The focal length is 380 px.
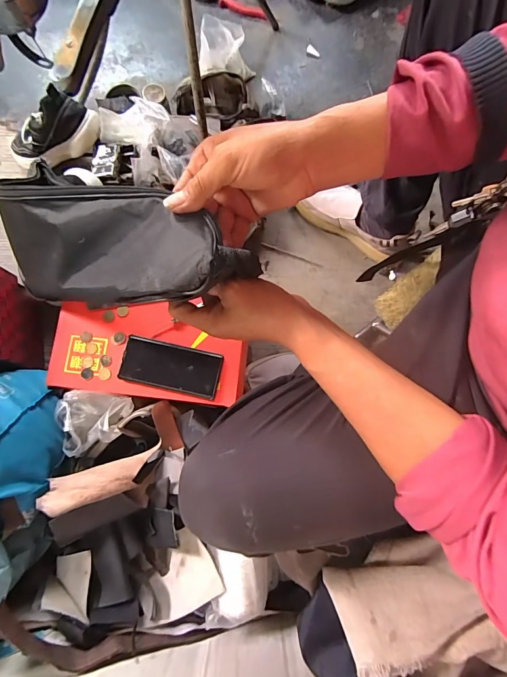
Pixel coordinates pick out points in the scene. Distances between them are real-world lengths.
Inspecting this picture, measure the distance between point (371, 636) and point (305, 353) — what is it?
26.6cm

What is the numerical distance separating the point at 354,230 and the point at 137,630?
2.425ft

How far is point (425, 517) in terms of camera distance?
0.935 ft

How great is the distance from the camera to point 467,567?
10.56 inches

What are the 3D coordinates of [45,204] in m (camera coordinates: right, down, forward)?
(-0.201, -0.129, 0.357)

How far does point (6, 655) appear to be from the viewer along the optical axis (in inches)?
18.18

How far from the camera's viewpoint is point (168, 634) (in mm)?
508

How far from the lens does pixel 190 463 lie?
0.36 metres

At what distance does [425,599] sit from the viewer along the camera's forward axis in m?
0.36

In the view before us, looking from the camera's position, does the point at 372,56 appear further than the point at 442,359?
Yes

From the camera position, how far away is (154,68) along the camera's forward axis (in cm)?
85.6

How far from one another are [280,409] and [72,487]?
0.33m

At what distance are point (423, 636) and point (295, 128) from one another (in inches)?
17.44

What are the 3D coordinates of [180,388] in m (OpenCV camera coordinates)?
(-0.118, 0.081, 0.610)

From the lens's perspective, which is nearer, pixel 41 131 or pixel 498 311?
pixel 498 311

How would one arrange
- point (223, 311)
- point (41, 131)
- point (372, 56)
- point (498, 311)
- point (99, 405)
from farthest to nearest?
point (372, 56) > point (41, 131) > point (99, 405) > point (223, 311) > point (498, 311)

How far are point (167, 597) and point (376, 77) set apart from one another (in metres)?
1.06

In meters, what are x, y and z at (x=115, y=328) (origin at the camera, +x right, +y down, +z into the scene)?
(-0.236, -0.018, 0.639)

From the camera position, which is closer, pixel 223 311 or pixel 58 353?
pixel 223 311

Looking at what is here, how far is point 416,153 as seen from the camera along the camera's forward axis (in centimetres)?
31.0

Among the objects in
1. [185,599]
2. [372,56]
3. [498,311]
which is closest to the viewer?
[498,311]

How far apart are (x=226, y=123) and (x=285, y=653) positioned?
35.56 inches

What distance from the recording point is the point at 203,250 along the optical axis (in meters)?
0.30
